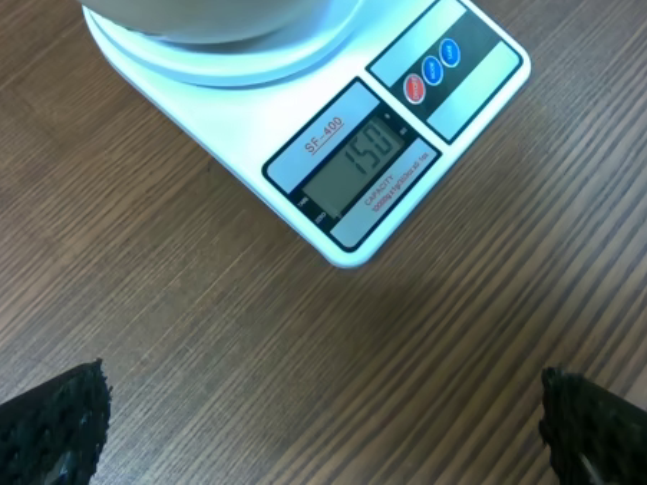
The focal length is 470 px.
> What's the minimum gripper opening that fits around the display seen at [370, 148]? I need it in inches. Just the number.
0.8
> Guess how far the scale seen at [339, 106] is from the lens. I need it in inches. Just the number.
8.6
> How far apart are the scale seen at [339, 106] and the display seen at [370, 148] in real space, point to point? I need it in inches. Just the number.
1.0
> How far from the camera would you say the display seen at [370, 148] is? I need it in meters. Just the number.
0.216
